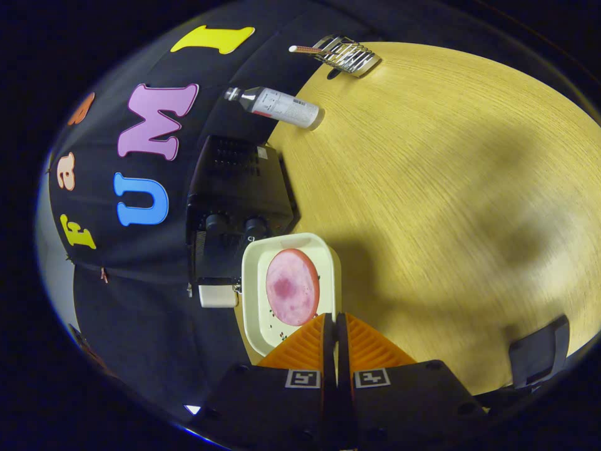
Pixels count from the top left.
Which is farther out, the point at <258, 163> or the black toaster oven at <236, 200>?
point at <258, 163>

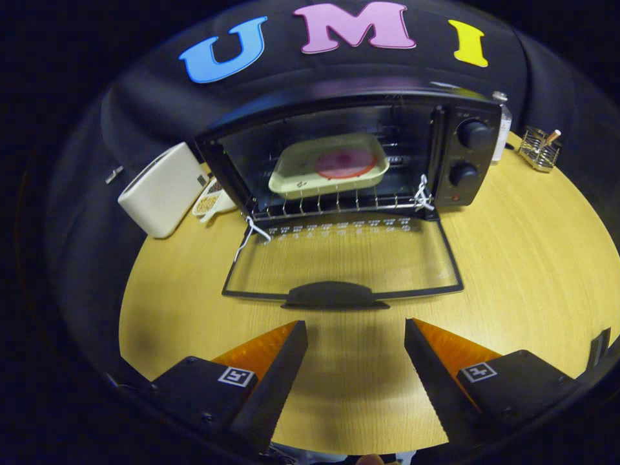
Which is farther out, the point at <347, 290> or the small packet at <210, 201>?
small packet at <210, 201>

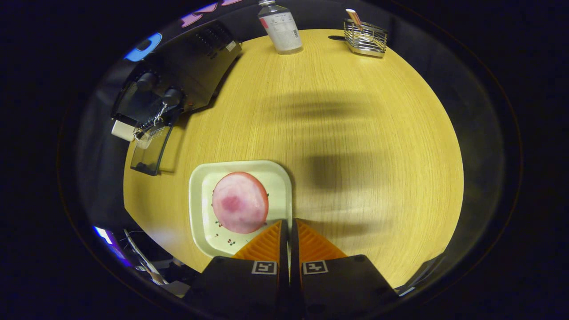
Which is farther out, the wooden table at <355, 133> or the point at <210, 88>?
point at <210, 88>

